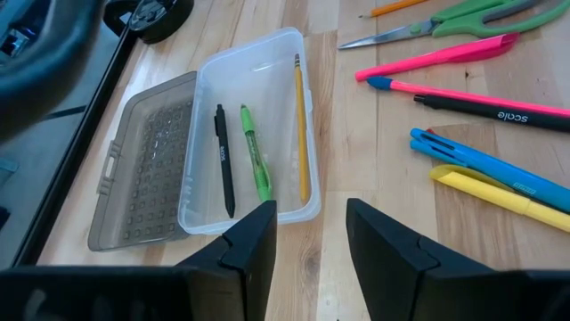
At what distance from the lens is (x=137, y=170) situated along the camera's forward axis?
0.372m

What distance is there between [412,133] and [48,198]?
19.30 inches

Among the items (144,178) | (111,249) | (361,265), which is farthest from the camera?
(144,178)

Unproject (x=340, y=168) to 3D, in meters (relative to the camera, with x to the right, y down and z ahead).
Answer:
(0.049, 0.004, 0.263)

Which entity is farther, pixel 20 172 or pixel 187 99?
pixel 20 172

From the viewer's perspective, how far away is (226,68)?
358 millimetres

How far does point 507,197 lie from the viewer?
0.193 metres

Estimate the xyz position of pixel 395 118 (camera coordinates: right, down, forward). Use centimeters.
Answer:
(9.9, -4.1, 26.1)

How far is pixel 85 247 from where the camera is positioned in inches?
14.15

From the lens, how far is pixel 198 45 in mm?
452

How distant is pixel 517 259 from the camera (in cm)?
18.5

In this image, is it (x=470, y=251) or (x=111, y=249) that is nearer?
(x=470, y=251)

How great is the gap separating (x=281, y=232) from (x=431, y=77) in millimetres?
197

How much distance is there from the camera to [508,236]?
0.191m

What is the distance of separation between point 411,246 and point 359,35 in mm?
307

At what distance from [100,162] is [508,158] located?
1.607 feet

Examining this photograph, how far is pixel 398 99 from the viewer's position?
0.269 m
